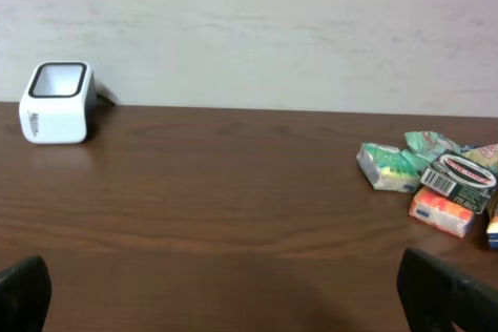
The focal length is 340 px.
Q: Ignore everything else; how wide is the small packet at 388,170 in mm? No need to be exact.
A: 64mm
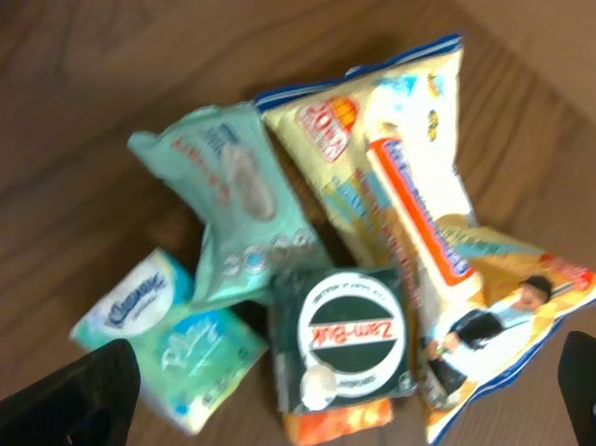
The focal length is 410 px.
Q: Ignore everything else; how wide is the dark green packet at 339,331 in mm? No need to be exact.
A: 66mm
